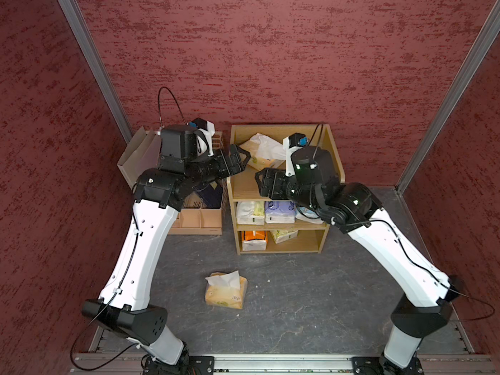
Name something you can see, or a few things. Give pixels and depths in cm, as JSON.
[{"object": "orange white tissue box", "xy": [253, 241], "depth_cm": 94.5}, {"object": "dark blue book", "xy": [210, 199], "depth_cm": 106.4}, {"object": "small green yellow tissue pack", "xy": [287, 235], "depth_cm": 98.9}, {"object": "grey cardboard folder", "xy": [125, 165], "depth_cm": 86.9}]
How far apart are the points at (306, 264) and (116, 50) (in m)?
0.96
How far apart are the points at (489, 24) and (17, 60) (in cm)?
123.3
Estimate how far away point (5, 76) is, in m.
0.56
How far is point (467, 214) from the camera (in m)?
0.87
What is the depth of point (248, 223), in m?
0.87
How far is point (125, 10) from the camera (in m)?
0.74
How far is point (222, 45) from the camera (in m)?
0.80
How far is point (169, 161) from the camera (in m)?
0.50
